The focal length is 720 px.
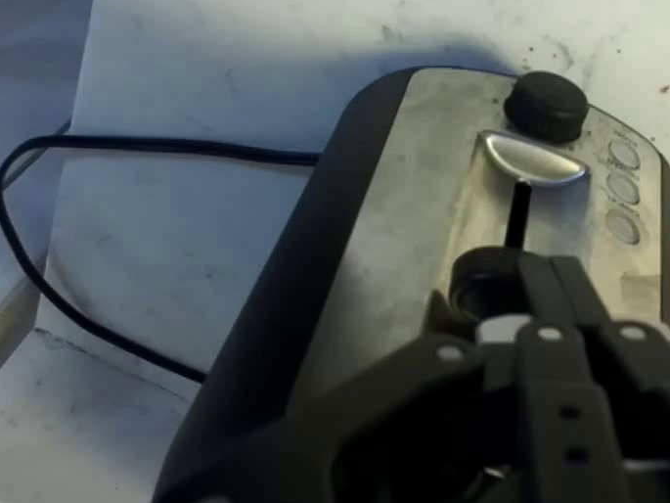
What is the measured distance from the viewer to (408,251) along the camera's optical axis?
20.0cm

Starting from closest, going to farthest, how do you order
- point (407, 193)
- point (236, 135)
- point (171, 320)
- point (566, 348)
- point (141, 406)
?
point (566, 348) → point (407, 193) → point (236, 135) → point (171, 320) → point (141, 406)

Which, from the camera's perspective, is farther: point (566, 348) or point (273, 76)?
point (273, 76)

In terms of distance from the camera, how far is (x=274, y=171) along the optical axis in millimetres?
355

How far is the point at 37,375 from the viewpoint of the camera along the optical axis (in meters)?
0.50

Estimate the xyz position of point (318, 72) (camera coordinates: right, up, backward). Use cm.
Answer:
(-0.7, 7.7, -31.1)

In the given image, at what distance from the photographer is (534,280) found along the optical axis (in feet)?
0.50

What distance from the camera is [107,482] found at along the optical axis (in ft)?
1.53

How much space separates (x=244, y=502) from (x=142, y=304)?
0.39m

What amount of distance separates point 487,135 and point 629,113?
0.260ft

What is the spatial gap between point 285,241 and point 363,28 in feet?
0.35

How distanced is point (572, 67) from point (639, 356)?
7.36 inches

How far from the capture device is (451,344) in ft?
0.40

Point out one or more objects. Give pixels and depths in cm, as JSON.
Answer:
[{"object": "round black plastic switch", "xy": [548, 108], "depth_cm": 23.5}]

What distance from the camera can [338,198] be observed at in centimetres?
22.9

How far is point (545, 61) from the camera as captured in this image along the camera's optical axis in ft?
0.90

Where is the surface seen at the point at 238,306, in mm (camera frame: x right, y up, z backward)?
(-56, -32, -434)

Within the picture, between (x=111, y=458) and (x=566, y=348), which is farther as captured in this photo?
(x=111, y=458)
